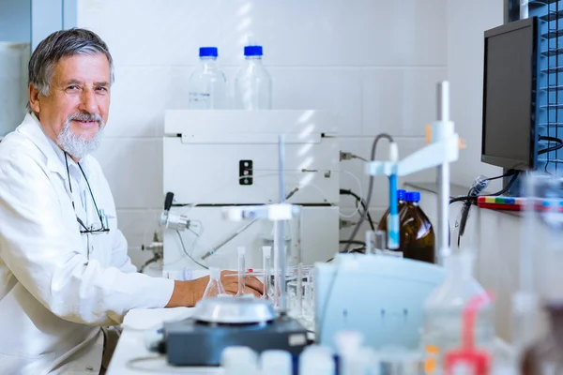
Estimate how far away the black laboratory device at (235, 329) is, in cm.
118.8
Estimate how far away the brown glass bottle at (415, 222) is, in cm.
147.9
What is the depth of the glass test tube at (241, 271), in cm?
162.4
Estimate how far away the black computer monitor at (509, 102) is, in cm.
174.5
